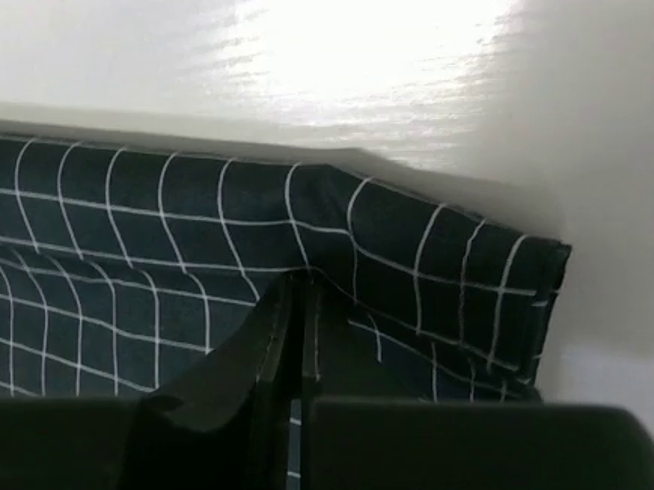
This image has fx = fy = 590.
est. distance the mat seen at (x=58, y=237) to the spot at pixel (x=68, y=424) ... 6.1 inches
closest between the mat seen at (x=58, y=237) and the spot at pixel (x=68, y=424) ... The spot at pixel (x=68, y=424)
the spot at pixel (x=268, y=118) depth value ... 5.2 inches
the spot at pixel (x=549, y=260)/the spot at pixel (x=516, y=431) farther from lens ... The spot at pixel (x=549, y=260)
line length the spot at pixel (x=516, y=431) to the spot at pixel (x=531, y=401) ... 4.0 inches
